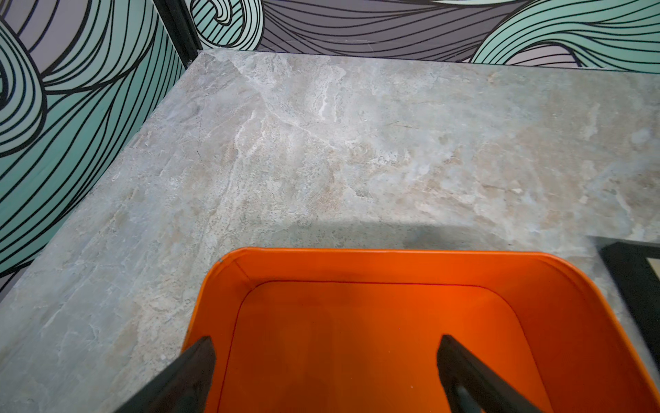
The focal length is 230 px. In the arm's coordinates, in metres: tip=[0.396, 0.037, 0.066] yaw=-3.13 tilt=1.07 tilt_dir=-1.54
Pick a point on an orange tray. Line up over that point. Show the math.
Orange tray: pixel (326, 326)
Spot straight below the gripper: (326, 359)
Gap right in the image ~ 0.000 m
Gap up in the image ~ 0.017 m
Image right, in the arm's axes = (cos(yaw), sin(yaw)) = (cos(-3.13), sin(-3.13)) = (-1.000, -0.012)
Image up, in the arm's axes = (-sin(yaw), cos(yaw)) = (0.012, -1.000)
Move = gap right * image right + gap up * image up = 0.000 * (-1.000, -0.012) + 0.017 * (0.012, -1.000) = (0.000, -0.017) m
Target = tip + move = (0.396, 0.037) + (0.000, -0.017) = (0.396, 0.020) m
Distance to move = sqrt(0.000**2 + (-0.017)**2) = 0.017 m
Lined up to begin with (within 0.02 m)? 0.017 < 0.02, so yes
